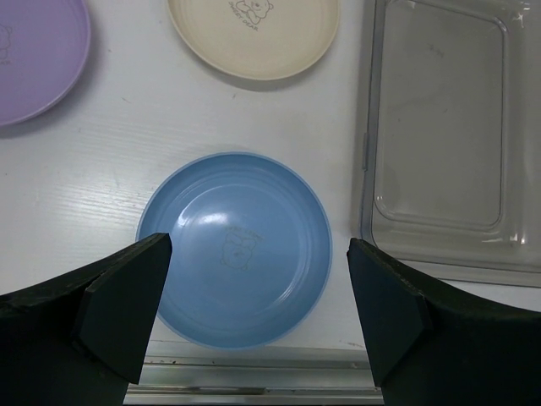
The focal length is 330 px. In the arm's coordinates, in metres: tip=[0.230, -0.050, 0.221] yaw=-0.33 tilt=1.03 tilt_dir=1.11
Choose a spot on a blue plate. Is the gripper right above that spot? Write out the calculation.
Blue plate: pixel (247, 224)
Spot straight below the gripper: (223, 246)
Offset right in the picture ~ 0.024 m
Offset up in the picture ~ 0.024 m
Picture right, in the arm's axes = (cos(yaw), sin(yaw)) = (cos(-0.33), sin(-0.33)) = (0.946, -0.324)
Picture up, in the arm's axes = (-sin(yaw), cos(yaw)) = (0.324, 0.946)
Move = offset right * picture right + offset up * picture up = 0.024 * (0.946, -0.324) + 0.024 * (0.324, 0.946) = (0.030, 0.015) m
New position = tip + move = (0.230, -0.050) + (0.030, 0.015) = (0.260, -0.035) m
Length of the move = sqrt(0.030**2 + 0.015**2) = 0.034 m
Lined up (within 0.02 m)? 0.034 >= 0.02, so no
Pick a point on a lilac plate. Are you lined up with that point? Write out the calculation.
Lilac plate: pixel (44, 34)
Spot straight below the gripper: (223, 246)
Offset right in the picture ~ -0.189 m
Offset up in the picture ~ 0.212 m
Picture right, in the arm's axes = (cos(yaw), sin(yaw)) = (cos(-0.33), sin(-0.33)) = (0.946, -0.324)
Picture up, in the arm's axes = (-sin(yaw), cos(yaw)) = (0.324, 0.946)
Move = offset right * picture right + offset up * picture up = -0.189 * (0.946, -0.324) + 0.212 * (0.324, 0.946) = (-0.110, 0.262) m
New position = tip + move = (0.230, -0.050) + (-0.110, 0.262) = (0.120, 0.212) m
Length of the move = sqrt((-0.110)**2 + 0.262**2) = 0.284 m
Lined up (within 0.02 m)? 0.284 >= 0.02, so no
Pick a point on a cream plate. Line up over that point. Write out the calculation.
Cream plate: pixel (259, 40)
Spot straight below the gripper: (223, 246)
Offset right in the picture ~ 0.035 m
Offset up in the picture ~ 0.238 m
Picture right, in the arm's axes = (cos(yaw), sin(yaw)) = (cos(-0.33), sin(-0.33)) = (0.946, -0.324)
Picture up, in the arm's axes = (-sin(yaw), cos(yaw)) = (0.324, 0.946)
Move = offset right * picture right + offset up * picture up = 0.035 * (0.946, -0.324) + 0.238 * (0.324, 0.946) = (0.110, 0.214) m
New position = tip + move = (0.230, -0.050) + (0.110, 0.214) = (0.340, 0.164) m
Length of the move = sqrt(0.110**2 + 0.214**2) = 0.241 m
Lined up to begin with (within 0.02 m)? 0.241 >= 0.02, so no
